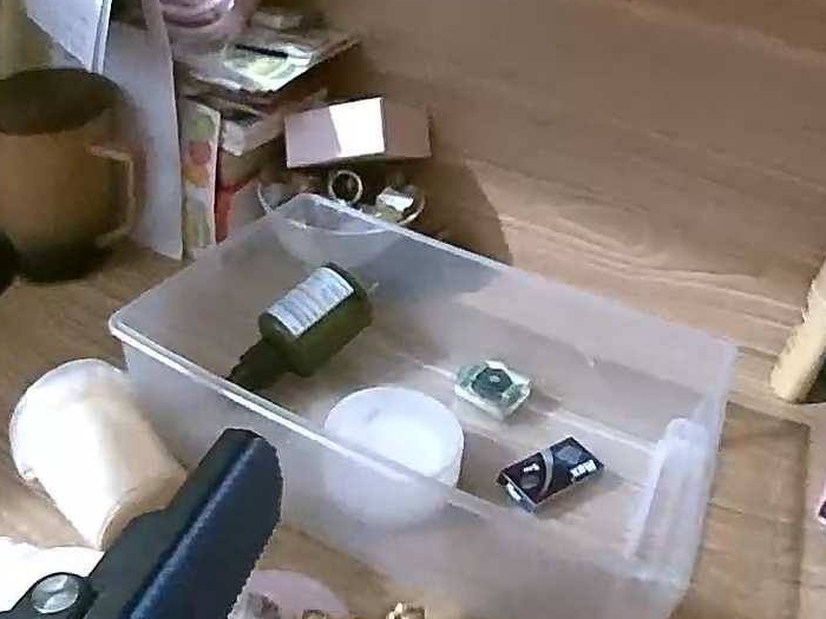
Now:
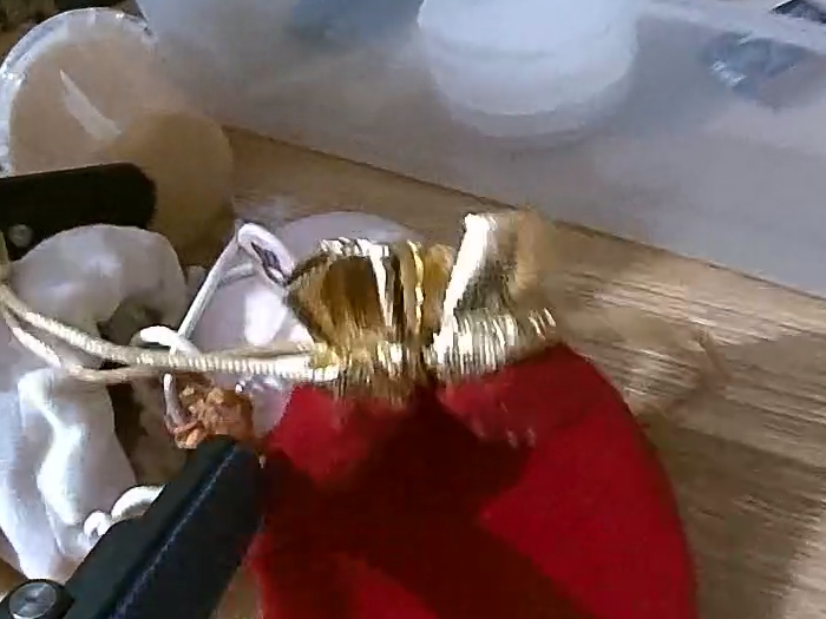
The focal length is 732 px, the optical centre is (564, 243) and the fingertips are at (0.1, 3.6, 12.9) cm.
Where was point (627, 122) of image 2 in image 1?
[442, 521]
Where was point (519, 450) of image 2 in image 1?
out of view
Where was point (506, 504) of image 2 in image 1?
out of view
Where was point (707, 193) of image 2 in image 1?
[490, 581]
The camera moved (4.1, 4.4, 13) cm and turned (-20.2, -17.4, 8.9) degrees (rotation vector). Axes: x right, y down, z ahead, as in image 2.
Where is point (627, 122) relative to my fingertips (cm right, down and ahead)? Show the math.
Same point in image 1: (442, 521)
Lens distortion: too large to triangulate
Estimated depth ≈ 15.2 cm
Right of the camera = (x - centre x) · depth / focal length = (627 - 564) · 15.2 / 732 = 1.3 cm
Down from the camera = (y - centre y) · depth / focal length = (122 - 243) · 15.2 / 732 = -2.5 cm
From the fingertips = (right, down, depth) - fingertips = (1.3, -2.5, 15.2) - (0.1, 3.6, 12.9) = (1.2, -6.1, 2.3) cm
Between the fingers? no
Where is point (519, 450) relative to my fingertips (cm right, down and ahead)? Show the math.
Same point in image 1: out of view, so can't triangulate
Estimated depth ≈ 11.0 cm
Right of the camera = (x - centre x) · depth / focal length = (519 - 564) · 11.0 / 732 = -0.7 cm
Down from the camera = (y - centre y) · depth / focal length = (450 - 243) · 11.0 / 732 = 3.1 cm
From the fingertips = (right, down, depth) - fingertips = (-0.7, 3.1, 11.0) - (0.1, 3.6, 12.9) = (-0.8, -0.5, -1.9) cm
Between the fingers? yes
